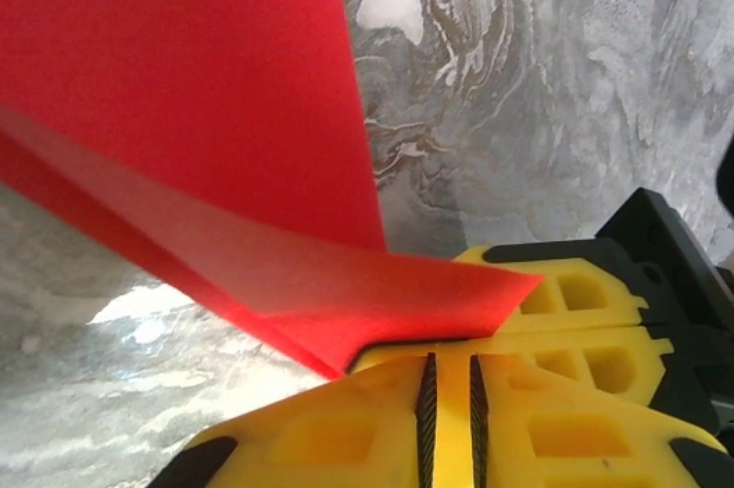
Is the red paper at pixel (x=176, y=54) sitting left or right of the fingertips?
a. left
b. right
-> a
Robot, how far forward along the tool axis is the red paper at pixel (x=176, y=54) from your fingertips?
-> 11 millimetres
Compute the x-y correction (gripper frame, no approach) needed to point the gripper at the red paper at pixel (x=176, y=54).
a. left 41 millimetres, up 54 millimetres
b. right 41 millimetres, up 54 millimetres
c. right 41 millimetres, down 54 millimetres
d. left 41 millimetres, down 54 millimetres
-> a
